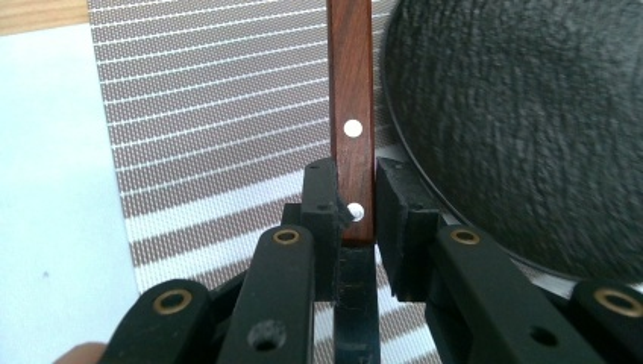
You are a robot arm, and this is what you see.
### Identify the one closer to the camera: the dark plate at (523, 129) or the brown wooden handle at (351, 114).
brown wooden handle

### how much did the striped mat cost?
can't tell from the photo

### What distance is the spot at pixel (288, 28) from the camera at in metres? No need to be exact.
0.20

### I'd like the distance from the camera to the spot at pixel (272, 188). Give it in metres. No need to be exact.
0.17

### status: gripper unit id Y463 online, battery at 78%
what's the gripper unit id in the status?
the gripper unit id is Y463.

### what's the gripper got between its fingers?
a wooden handle

### How far back from the lens is the spot at pixel (59, 135) in metres? No need to be exact.
0.16

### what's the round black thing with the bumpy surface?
looks like a dark plate or shallow dish

